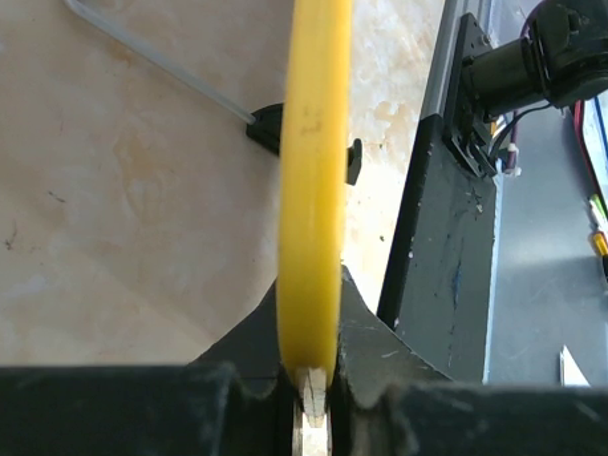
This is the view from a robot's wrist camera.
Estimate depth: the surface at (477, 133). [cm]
Roughly 47.4 cm from the viewpoint.
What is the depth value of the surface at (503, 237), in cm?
The depth is 50.0 cm.
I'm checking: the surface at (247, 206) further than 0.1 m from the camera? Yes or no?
Yes.
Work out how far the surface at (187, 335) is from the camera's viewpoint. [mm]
The depth is 218 mm.
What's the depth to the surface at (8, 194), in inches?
6.9 in.
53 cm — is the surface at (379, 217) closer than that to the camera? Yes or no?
Yes.
